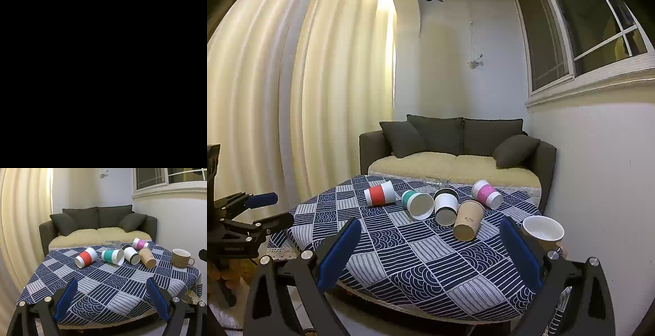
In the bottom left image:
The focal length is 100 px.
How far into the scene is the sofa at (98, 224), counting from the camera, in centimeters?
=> Close to 148.4 cm.
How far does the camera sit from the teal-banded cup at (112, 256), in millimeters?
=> 432 mm from the camera.
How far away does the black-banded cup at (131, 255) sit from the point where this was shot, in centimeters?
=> It's 43.8 cm away.
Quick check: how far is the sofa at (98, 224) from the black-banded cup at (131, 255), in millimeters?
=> It comes to 1148 mm.
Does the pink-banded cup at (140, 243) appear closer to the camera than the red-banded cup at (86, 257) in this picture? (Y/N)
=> N.
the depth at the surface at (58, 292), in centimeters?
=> Approximately 8.5 cm.
